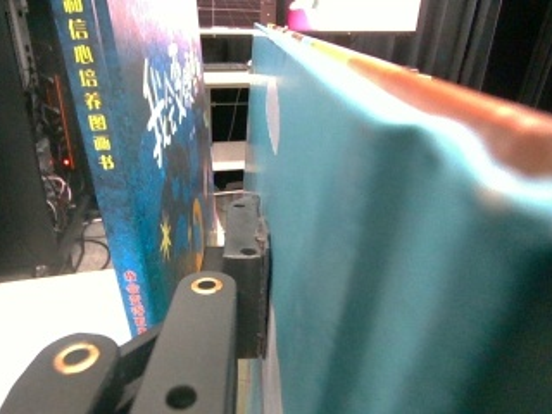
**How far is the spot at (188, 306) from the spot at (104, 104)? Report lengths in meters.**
Approximately 0.048 m.

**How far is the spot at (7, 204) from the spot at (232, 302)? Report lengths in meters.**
Approximately 1.519 m.

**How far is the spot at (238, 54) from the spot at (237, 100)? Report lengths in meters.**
Approximately 0.220 m.

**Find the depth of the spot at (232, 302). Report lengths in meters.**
Roughly 0.076 m from the viewpoint.

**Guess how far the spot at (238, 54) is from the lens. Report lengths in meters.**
Approximately 1.803 m.

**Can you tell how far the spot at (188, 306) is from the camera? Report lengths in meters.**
About 0.073 m.

